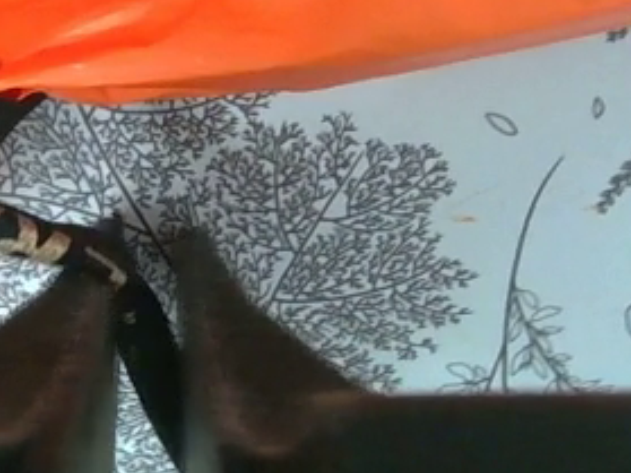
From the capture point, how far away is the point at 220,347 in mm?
93

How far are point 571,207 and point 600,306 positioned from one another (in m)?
0.019

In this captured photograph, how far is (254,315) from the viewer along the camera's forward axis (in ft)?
0.340

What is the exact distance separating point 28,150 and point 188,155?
0.087ft

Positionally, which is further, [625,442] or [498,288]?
[498,288]

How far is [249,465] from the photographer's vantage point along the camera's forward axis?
0.152 ft

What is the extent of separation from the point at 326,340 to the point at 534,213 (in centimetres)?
4.1

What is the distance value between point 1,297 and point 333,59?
78mm

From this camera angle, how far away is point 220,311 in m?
0.104

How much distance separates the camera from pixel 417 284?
0.516 feet

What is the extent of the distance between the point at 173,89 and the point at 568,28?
5.0 cm

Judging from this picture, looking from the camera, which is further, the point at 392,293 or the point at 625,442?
the point at 392,293

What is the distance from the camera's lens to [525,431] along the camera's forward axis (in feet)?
0.120

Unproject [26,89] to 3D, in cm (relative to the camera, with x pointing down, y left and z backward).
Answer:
(-1.7, 3.5, -10.2)

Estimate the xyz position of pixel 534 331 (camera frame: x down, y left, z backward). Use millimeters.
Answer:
(16, -36, -163)

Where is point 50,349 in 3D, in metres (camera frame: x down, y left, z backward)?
(0.012, 0.027, -0.089)

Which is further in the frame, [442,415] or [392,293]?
[392,293]

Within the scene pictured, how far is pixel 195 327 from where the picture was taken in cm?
10.0

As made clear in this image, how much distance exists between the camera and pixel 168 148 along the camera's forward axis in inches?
5.64

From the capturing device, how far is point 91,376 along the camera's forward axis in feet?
0.279

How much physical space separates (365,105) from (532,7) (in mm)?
38
